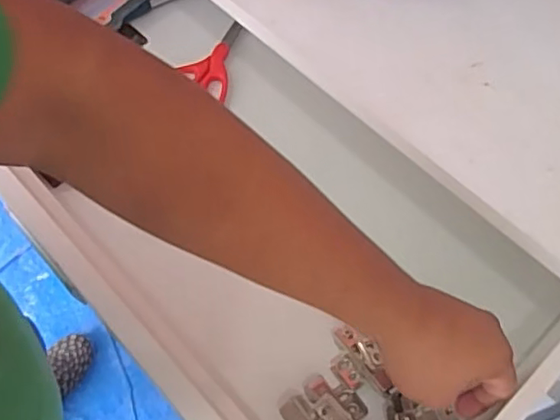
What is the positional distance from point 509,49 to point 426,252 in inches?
8.14

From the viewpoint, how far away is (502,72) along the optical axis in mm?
509

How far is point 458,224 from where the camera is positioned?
23.72 inches

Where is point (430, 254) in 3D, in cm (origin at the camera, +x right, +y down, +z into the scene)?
(14.9, 4.3, 60.8)

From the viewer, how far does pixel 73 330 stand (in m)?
1.337

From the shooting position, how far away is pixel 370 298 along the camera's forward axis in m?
0.361

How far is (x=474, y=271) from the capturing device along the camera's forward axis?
59.0 cm

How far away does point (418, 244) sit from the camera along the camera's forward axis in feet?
2.010

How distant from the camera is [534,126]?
1.579ft

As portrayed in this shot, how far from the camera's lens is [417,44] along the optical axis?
0.518 m

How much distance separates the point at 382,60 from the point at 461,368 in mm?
257

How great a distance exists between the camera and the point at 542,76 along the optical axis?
50.6 centimetres

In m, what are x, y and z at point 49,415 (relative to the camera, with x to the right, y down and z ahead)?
(-0.138, 0.122, 0.357)

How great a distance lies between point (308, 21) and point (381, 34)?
0.064 metres

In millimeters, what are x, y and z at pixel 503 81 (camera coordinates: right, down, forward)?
(186, -108, 505)
